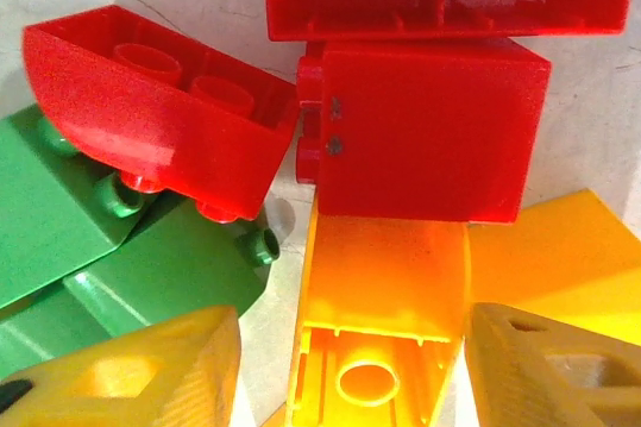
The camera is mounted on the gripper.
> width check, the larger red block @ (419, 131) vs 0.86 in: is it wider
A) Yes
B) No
A
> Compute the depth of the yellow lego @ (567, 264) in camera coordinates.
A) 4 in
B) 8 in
A
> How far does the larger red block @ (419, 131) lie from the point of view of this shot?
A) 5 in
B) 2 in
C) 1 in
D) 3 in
D
